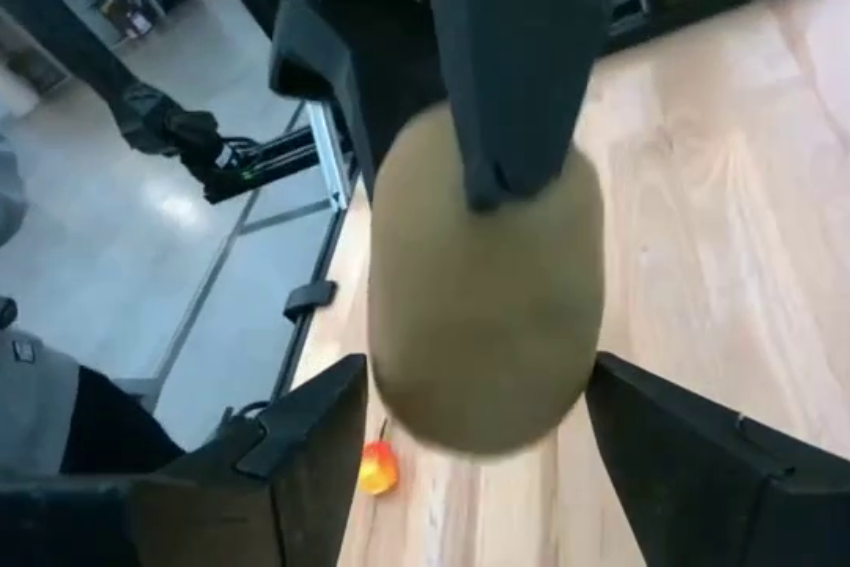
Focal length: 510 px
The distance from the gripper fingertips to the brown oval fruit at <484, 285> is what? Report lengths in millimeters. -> about 31 mm
